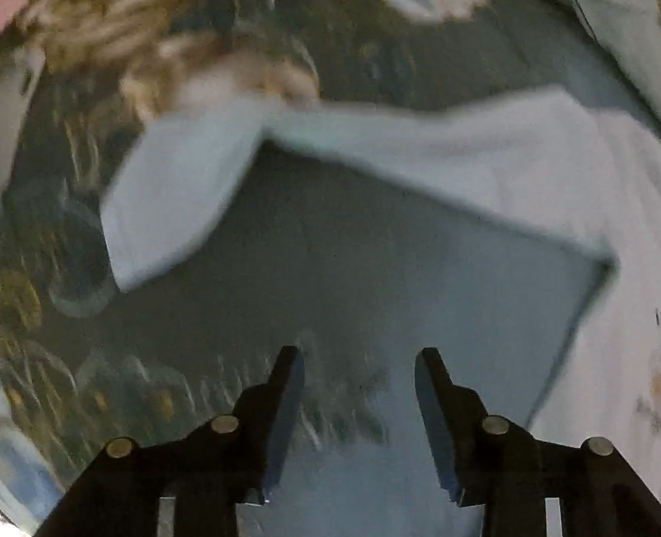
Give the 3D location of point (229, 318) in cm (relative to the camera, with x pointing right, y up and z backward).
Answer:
(-5.1, -2.5, -17.3)

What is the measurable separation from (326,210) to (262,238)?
0.118 feet

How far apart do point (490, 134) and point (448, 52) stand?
79mm

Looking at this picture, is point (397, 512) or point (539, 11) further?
point (539, 11)

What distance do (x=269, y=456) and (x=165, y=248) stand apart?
119 mm

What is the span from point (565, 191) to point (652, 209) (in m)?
0.12

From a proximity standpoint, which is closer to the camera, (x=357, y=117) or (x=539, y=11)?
(x=357, y=117)

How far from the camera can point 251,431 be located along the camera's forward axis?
0.255 ft

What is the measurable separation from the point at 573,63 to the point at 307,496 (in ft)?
1.19

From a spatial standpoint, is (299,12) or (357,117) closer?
(357,117)

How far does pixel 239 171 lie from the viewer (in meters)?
0.16

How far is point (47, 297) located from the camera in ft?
0.53

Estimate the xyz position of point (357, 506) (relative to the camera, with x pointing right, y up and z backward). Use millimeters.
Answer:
(13, -133, -168)

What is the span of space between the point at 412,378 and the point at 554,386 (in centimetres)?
10.1

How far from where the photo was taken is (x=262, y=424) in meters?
0.08

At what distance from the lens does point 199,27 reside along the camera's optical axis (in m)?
0.18

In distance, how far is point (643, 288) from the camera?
0.20m

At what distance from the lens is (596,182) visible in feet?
0.61

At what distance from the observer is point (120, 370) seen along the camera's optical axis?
163mm

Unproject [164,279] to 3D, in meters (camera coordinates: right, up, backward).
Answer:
(-0.085, -0.006, -0.171)

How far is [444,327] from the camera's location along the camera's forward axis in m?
0.18
